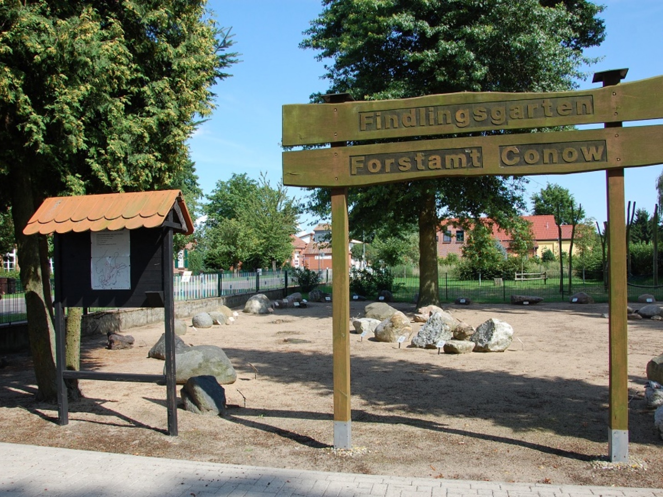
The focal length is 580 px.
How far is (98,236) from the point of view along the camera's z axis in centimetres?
654

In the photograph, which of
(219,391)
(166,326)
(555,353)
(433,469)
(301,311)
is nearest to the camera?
(433,469)

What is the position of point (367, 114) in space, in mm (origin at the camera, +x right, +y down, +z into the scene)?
(344, -1273, 5508)

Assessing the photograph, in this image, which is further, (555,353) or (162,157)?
(555,353)

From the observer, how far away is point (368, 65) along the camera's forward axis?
778 inches

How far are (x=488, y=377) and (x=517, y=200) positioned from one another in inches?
507

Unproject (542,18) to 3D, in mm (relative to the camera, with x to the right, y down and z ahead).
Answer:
(6205, -6769, 17020)

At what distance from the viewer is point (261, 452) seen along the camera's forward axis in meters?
5.50

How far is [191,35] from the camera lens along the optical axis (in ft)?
27.4

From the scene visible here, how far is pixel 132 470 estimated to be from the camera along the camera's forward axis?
4.88 metres

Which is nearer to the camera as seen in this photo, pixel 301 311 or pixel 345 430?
pixel 345 430

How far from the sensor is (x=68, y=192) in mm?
7758

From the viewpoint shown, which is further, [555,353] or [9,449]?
[555,353]

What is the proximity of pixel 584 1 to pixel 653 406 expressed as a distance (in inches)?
713

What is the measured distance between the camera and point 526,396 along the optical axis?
7913 mm

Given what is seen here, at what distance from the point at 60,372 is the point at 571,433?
5543 millimetres

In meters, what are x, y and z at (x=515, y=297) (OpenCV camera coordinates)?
(7.97, 2.14, 25.05)

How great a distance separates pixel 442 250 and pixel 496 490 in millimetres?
70432

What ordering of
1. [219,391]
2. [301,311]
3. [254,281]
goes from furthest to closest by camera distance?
[254,281] → [301,311] → [219,391]

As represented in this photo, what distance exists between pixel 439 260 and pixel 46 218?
46163mm

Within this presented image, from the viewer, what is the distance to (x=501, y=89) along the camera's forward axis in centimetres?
1814

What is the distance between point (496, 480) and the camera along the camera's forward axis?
4683 millimetres

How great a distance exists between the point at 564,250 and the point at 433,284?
162 feet
